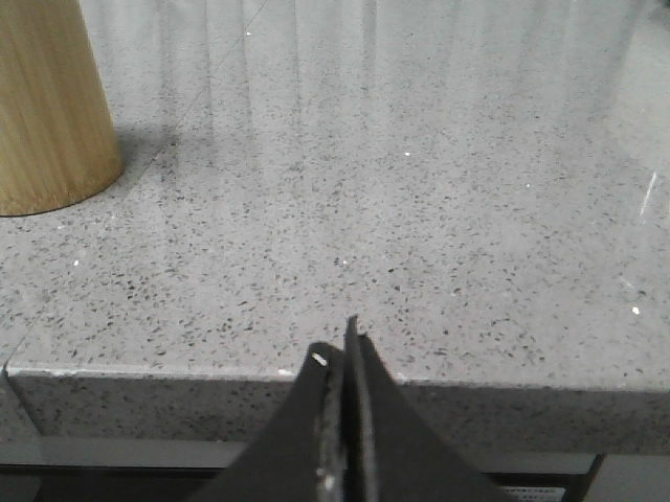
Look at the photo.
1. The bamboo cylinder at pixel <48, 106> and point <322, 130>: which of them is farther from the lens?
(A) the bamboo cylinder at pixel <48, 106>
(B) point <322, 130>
(B) point <322, 130>
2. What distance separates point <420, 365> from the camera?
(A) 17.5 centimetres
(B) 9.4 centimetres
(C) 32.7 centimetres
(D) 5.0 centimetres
(A) 17.5 centimetres
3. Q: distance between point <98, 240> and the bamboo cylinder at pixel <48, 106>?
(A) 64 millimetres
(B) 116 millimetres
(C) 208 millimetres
(A) 64 millimetres
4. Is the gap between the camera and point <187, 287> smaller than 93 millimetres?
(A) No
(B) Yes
(A) No
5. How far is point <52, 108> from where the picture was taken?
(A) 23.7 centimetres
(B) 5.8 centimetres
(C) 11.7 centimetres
(A) 23.7 centimetres
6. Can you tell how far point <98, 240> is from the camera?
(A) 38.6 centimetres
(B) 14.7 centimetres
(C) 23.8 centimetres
(C) 23.8 centimetres
